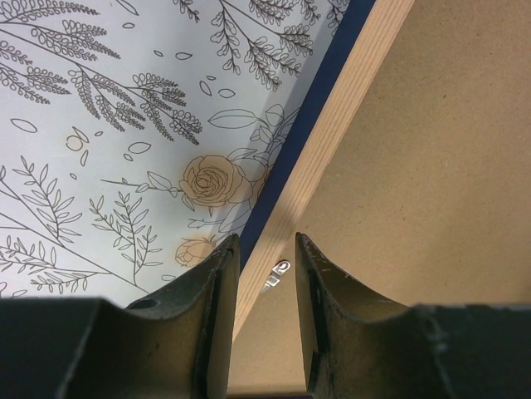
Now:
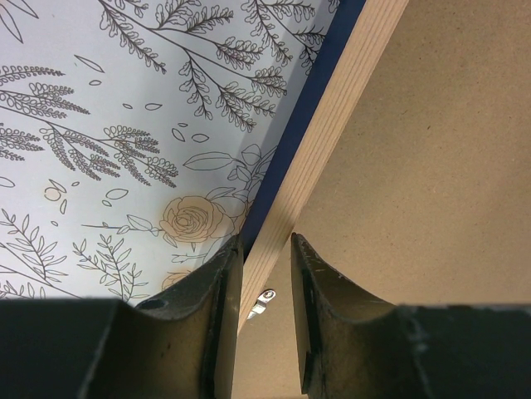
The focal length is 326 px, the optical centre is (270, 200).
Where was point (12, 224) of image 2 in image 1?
[30, 173]
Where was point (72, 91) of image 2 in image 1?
[105, 32]
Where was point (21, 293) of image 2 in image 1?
[31, 253]
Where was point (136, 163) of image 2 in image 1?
[161, 115]
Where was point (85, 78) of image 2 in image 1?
[119, 20]
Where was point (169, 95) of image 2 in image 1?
[200, 45]
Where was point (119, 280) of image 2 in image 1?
[133, 244]
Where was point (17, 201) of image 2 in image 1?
[38, 149]
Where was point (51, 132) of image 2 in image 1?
[79, 75]
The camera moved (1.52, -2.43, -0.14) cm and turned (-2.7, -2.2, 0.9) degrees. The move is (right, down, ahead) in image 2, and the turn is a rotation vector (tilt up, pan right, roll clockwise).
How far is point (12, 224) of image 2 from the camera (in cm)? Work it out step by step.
In image 1: (30, 173)
Lens distortion: small
With the camera's turn undone = (30, 173) rotated by (2.7, 2.2, -0.9) degrees = (47, 162)
Shift in y = 162 − 224 = -62 px
Pixels from centre = 162 − 200 = -38 px
Depth = (focal length × move down − pixels from centre × move ahead) ÷ shift = (326 × (-2.43) − (-38) × (-0.14)) ÷ (-62) = (-792.18 − 5.32) ÷ (-62) = -797.5 ÷ (-62) = 12.9 cm
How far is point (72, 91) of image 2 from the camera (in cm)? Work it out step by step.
In image 1: (105, 32)
Lens distortion: small
With the camera's turn undone = (105, 32) rotated by (2.7, 2.2, -0.9) degrees = (114, 18)
Shift in y = 18 − 91 = -73 px
Pixels from centre = 18 − 200 = -182 px
Depth = (focal length × move down − pixels from centre × move ahead) ÷ shift = (326 × (-2.43) − (-182) × (-0.14)) ÷ (-73) = (-792.18 − 25.48) ÷ (-73) = -817.66 ÷ (-73) = 11.2 cm
